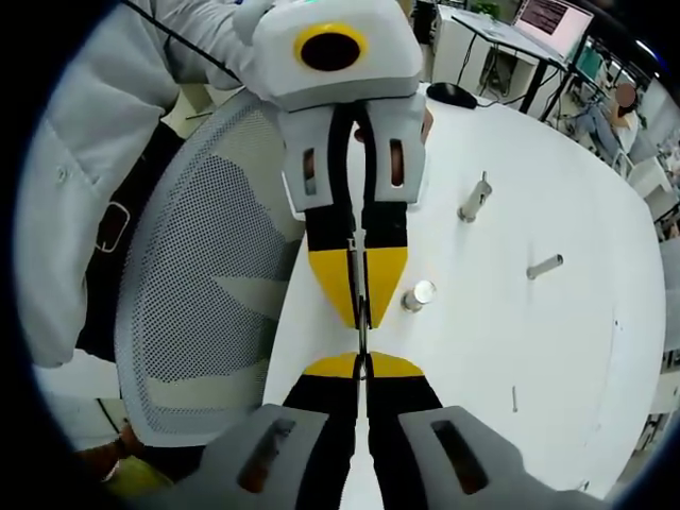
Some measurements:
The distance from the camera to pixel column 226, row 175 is 0.206 meters.
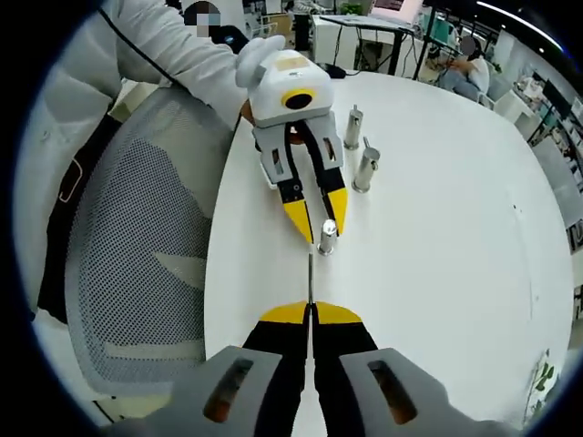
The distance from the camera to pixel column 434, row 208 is 0.231 meters.
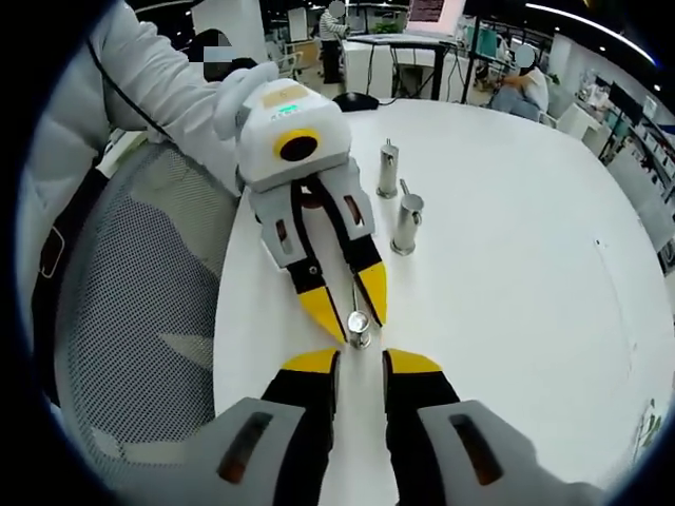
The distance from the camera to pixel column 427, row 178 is 0.282 meters.
